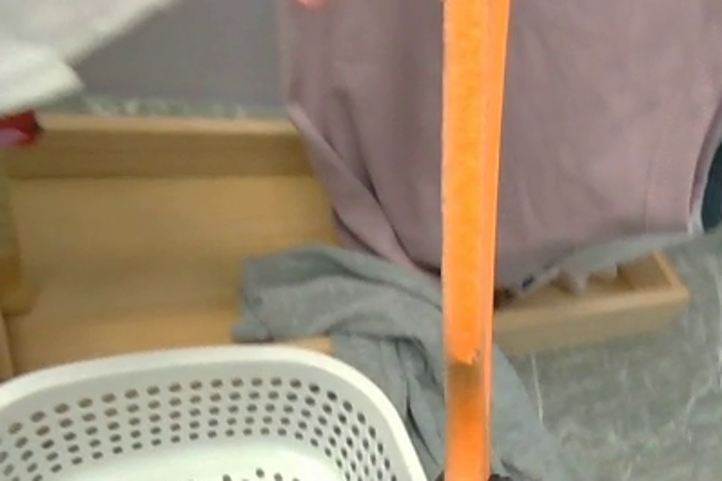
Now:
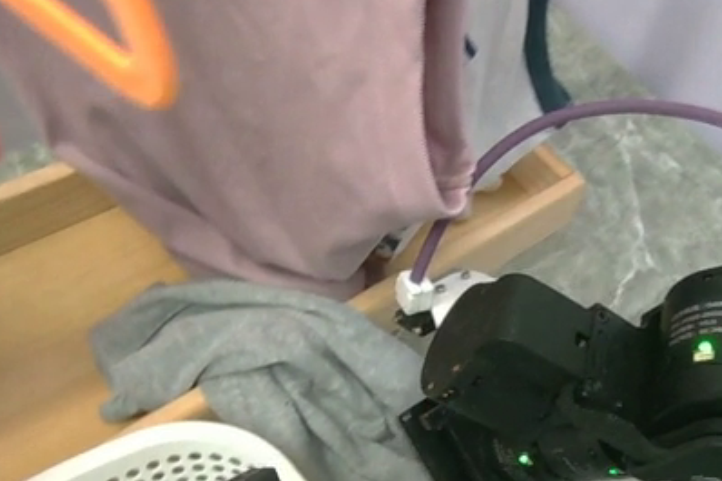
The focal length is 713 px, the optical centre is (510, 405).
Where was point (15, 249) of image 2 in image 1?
[196, 178]
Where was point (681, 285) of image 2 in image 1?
moved
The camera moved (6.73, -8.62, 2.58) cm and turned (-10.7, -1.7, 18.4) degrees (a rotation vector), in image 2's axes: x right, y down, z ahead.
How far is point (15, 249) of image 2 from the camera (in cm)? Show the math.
Match in image 1: (196, 178)
Lens distortion: too large to triangulate
Estimated depth ≈ 53.3 cm
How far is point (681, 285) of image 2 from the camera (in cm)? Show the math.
Match in image 1: it moved, so can't triangulate
Estimated depth ≈ 30.4 cm
